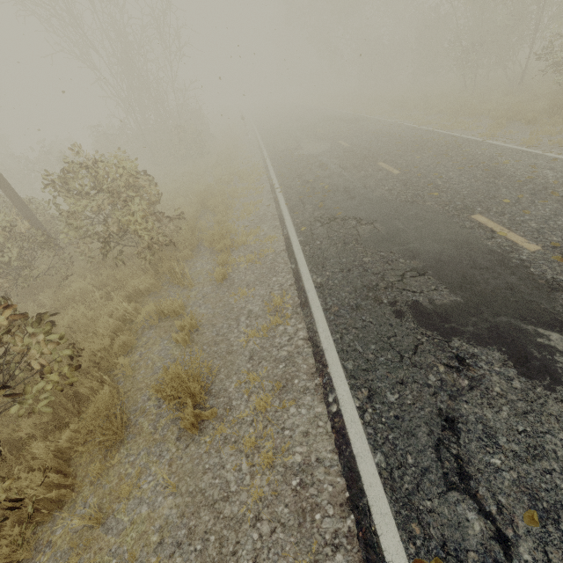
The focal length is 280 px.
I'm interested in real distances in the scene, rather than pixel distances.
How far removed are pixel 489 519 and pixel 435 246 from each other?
408 centimetres

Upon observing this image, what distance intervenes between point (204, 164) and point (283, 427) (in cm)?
1710

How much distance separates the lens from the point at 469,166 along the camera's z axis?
7.82 metres

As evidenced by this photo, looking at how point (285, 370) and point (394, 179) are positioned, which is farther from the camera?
point (394, 179)

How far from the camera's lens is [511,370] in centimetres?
311

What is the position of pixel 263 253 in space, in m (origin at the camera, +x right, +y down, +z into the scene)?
(-0.44, -0.67, 6.85)

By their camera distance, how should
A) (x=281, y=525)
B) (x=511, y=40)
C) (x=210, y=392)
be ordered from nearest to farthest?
(x=281, y=525)
(x=210, y=392)
(x=511, y=40)

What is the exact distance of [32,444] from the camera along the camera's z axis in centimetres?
363

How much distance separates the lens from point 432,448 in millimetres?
2732

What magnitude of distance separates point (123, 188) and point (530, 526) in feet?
28.5

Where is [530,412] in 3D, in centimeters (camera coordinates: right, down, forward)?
(244, 128, 275)

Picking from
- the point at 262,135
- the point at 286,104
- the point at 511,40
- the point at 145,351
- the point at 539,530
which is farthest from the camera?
the point at 286,104

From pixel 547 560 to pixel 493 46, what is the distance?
2284cm

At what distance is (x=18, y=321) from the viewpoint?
423 cm

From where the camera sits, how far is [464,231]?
5371 mm

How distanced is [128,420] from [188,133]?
18.9 m

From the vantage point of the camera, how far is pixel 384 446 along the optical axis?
286 centimetres

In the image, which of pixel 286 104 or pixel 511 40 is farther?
pixel 286 104

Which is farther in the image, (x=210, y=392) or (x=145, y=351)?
(x=145, y=351)

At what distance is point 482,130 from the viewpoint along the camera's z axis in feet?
36.5

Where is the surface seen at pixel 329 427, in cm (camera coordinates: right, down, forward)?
(55, 169, 325)

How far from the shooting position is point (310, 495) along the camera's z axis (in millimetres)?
2797
